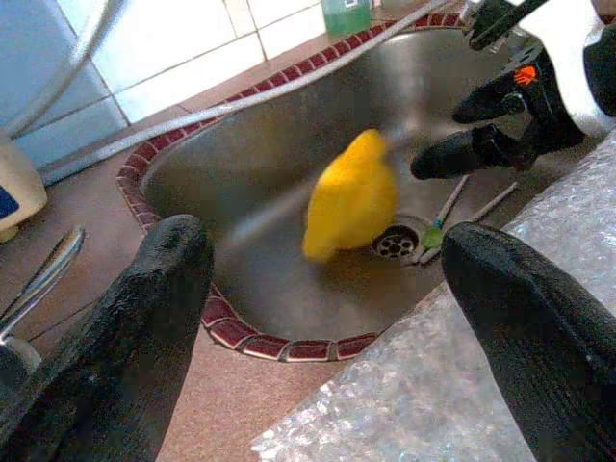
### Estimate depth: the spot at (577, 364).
About 6.0 cm from the camera.

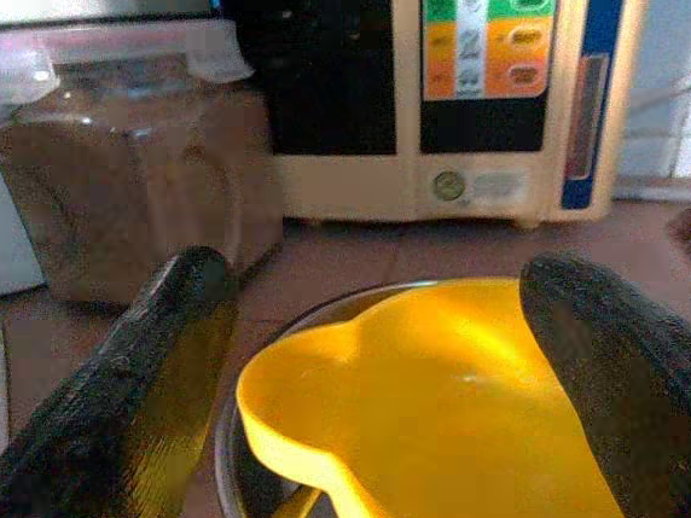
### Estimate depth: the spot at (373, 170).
About 30.3 cm from the camera.

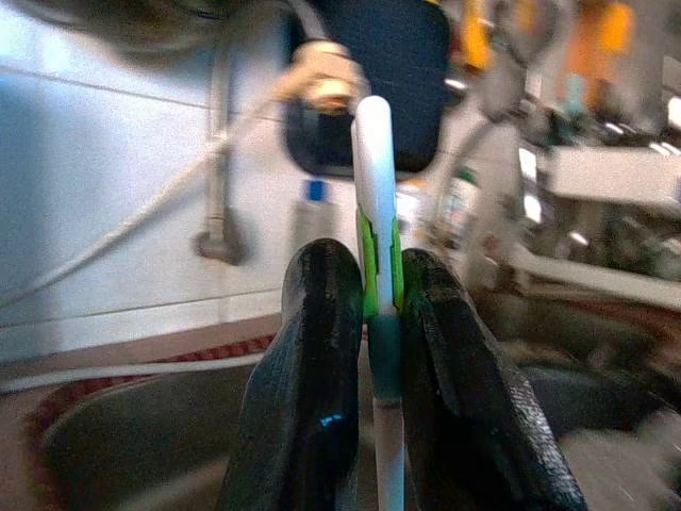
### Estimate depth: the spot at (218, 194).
About 50.3 cm from the camera.

